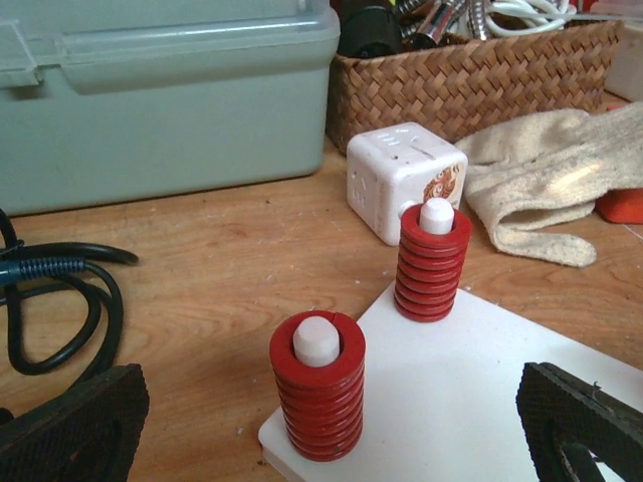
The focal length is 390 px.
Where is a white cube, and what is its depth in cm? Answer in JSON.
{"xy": [404, 181], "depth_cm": 22.2}
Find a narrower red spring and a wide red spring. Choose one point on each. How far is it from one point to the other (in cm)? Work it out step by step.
Narrower red spring: pixel (434, 263), depth ≈ 16.5 cm
Wide red spring: pixel (318, 397), depth ≈ 11.5 cm
Offset in the image plane ≈ 6.0 cm
Depth offset = 16.5 - 11.5 = 5.0 cm
Total distance = √(offset in the image plane² + depth offset²) = √(6.0² + 5.0²) = 7.8 cm
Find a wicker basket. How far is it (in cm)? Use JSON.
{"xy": [472, 75], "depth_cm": 31.6}
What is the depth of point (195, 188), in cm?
30.4
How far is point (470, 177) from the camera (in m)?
0.288
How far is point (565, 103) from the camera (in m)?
0.360
